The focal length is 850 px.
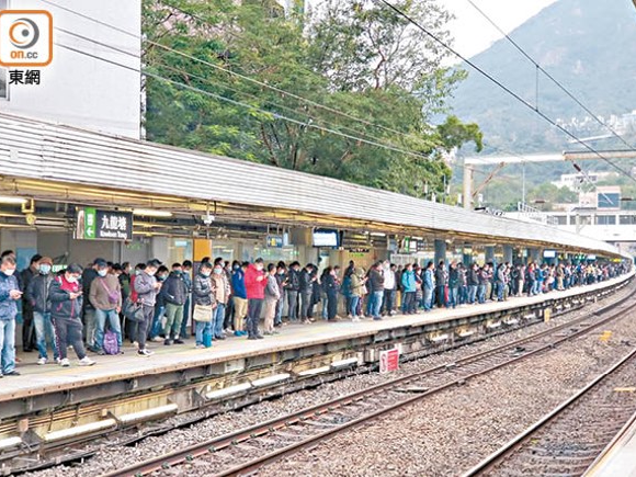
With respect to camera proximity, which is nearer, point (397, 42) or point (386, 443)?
point (386, 443)

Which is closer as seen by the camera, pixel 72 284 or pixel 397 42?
pixel 72 284

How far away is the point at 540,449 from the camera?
9.75m

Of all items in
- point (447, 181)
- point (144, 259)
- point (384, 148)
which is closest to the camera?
point (144, 259)

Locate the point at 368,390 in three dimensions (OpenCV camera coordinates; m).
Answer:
(0.81, 2.41, 13.38)

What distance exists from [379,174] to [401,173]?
1.79 metres

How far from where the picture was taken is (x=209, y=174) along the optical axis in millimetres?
11851

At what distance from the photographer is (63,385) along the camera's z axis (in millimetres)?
9131

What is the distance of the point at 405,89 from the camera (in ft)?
97.4

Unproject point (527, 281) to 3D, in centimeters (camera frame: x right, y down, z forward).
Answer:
(846, 172, 3407)

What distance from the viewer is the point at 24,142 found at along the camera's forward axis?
8.59 meters

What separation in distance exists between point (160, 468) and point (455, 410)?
508 cm

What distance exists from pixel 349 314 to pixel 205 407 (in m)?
8.61

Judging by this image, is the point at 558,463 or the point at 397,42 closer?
the point at 558,463

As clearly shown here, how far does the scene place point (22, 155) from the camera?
28.0 feet

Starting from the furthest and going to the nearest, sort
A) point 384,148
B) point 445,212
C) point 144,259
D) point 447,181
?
point 447,181 → point 384,148 → point 445,212 → point 144,259

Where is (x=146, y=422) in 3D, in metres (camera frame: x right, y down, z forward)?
(-2.18, 2.34, 10.76)

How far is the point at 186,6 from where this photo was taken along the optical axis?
84.0 ft

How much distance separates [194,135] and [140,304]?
12.9m

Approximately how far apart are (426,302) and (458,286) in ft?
10.9

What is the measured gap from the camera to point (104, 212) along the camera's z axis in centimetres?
1126

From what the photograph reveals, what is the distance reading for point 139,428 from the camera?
10.6 m

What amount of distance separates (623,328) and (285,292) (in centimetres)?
1363
